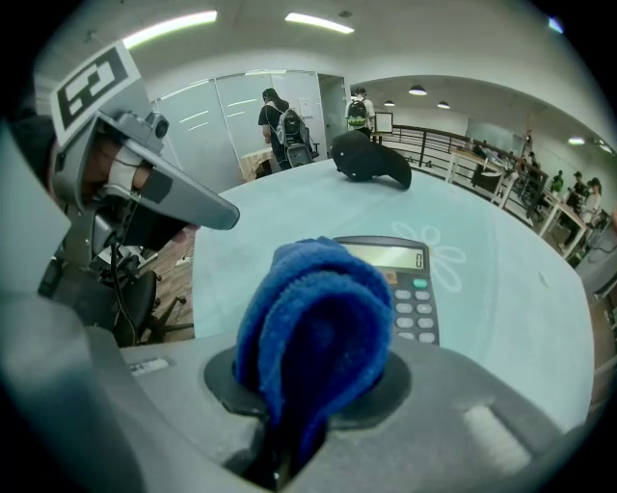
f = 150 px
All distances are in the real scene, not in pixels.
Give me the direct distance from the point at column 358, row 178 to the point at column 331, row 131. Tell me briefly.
Looks like 4.368 m.
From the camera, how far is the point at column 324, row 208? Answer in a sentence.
I'd estimate 0.304 m.
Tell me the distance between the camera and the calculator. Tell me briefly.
Roughly 0.126 m.
